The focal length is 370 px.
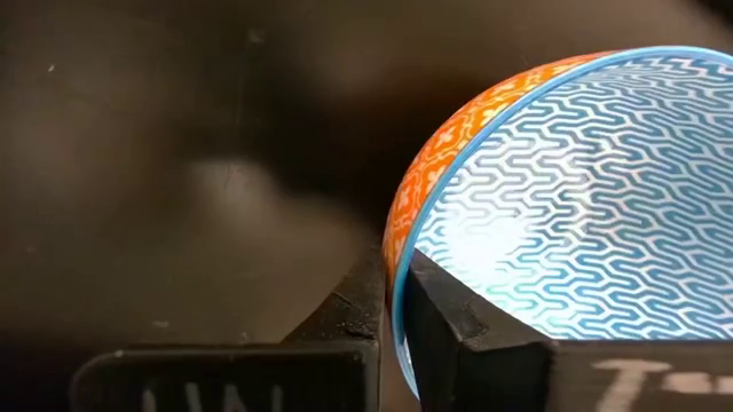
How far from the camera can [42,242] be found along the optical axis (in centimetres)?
12.1

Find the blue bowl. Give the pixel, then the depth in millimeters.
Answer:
(550, 218), 132 millimeters

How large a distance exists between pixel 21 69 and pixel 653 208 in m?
0.203

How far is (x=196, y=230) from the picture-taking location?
131mm

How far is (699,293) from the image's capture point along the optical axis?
12.8 cm

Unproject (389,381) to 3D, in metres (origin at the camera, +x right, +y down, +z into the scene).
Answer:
(0.012, 0.084, 0.176)

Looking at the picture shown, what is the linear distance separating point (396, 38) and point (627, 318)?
12.8 centimetres

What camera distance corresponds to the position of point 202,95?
0.117 m

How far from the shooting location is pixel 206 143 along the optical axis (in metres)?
0.122

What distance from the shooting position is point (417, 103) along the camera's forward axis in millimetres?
134

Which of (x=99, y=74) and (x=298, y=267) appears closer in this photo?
(x=99, y=74)

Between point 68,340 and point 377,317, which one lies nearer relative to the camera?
point 377,317

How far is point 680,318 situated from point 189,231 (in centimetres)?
17.6

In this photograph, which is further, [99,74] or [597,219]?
[597,219]

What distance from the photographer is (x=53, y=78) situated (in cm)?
10.7

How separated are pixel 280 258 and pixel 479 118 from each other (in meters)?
0.089

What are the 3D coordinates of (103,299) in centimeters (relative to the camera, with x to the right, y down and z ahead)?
(-9.4, 3.4, 13.2)

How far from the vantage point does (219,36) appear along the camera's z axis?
0.113 m
